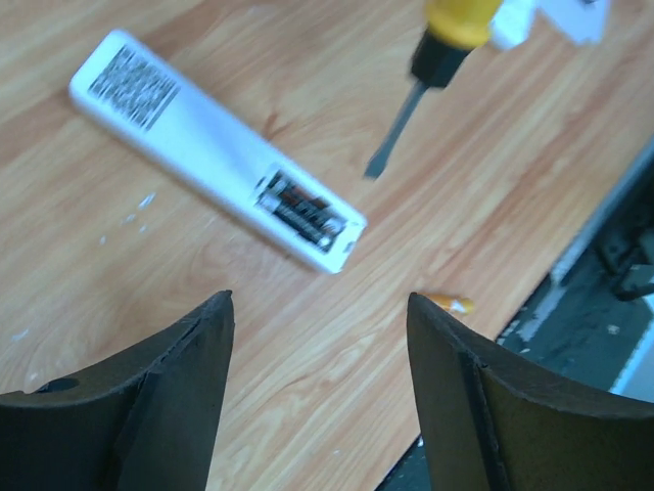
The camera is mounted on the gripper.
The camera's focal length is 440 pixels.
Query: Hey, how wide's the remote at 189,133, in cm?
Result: Probably around 3.8 centimetres.
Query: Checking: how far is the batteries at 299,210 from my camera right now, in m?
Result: Somewhere near 0.224 metres.
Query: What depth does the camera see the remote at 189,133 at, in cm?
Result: 19.8 centimetres, roughly.
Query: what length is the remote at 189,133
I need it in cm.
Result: It measures roughly 15.0 centimetres.
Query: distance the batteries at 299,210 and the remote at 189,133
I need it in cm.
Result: roughly 6.3 centimetres
